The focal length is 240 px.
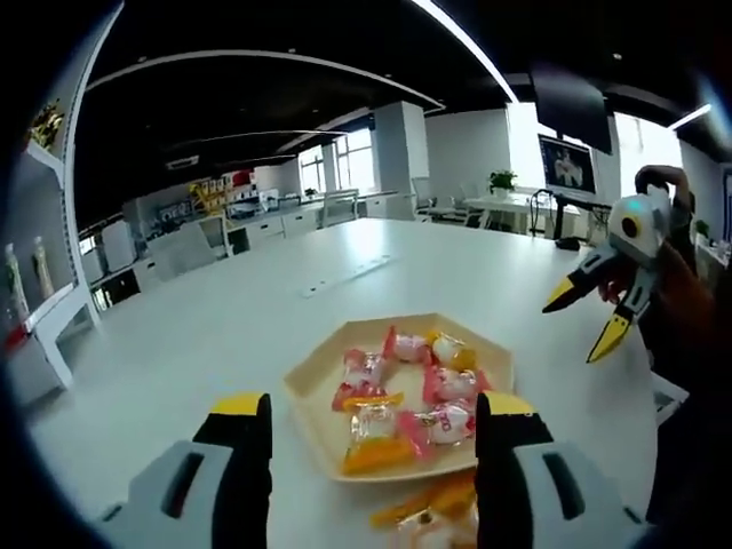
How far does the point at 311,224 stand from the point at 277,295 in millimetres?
2163

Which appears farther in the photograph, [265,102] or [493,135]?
[493,135]

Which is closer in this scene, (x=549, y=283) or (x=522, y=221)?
(x=549, y=283)

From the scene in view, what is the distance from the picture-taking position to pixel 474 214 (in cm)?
243.5

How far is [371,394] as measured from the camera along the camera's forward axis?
193 mm

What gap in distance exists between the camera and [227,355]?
0.284 metres

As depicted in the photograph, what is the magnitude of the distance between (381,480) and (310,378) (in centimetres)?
13.2

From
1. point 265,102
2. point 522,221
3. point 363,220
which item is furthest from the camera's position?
point 265,102

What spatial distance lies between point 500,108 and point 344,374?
500.4cm

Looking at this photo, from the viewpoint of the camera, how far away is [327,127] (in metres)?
4.764

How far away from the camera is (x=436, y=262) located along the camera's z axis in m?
0.558

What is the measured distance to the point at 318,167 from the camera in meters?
5.898

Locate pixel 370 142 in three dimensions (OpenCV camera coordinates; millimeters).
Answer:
(-84, -3161, 4939)

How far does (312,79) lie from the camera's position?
2573 millimetres

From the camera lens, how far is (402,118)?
3570mm

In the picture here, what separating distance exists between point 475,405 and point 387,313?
213 mm

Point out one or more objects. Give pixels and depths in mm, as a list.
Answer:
- white table [229, 320]: 373 mm
- tan hexagonal bowl [307, 391]: 211 mm

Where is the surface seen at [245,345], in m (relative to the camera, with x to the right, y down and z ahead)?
(-0.185, 0.096, 0.305)
